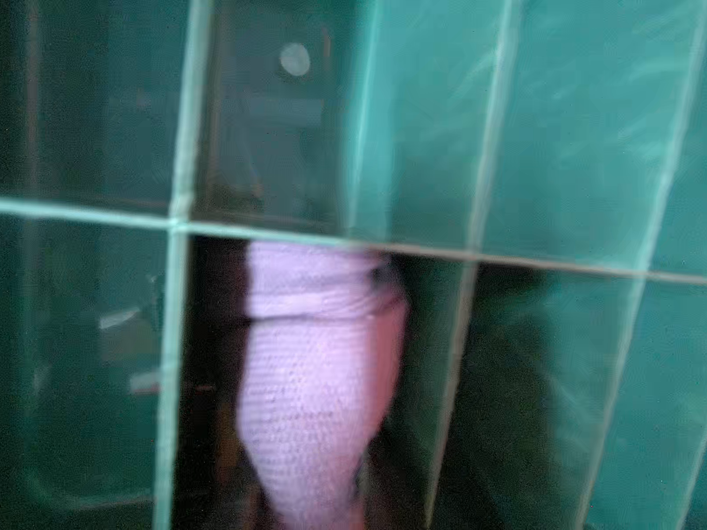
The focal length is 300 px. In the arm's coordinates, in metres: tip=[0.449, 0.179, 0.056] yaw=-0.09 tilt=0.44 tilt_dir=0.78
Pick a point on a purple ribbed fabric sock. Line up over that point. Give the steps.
Purple ribbed fabric sock: pixel (325, 304)
Going straight down, the gripper lands at: (281, 366)
Offset right in the image ≈ -0.001 m
Offset up in the image ≈ 0.043 m
Image right, in the arm's axes = (cos(yaw), sin(yaw)) = (cos(-0.09), sin(-0.09)) = (0.996, -0.090)
Image up, in the arm's axes = (-sin(yaw), cos(yaw)) = (0.090, 0.996)
Move = offset right · image right + offset up · image up = -0.001 · (0.996, -0.090) + 0.043 · (0.090, 0.996) = (0.003, 0.043) m
New position = tip + move = (0.449, 0.179) + (0.003, 0.043) = (0.452, 0.222) m
Length of the move = √(0.003² + 0.043²) = 0.043 m
Lined up already (within 0.02 m)? 0.043 ≥ 0.02, so no
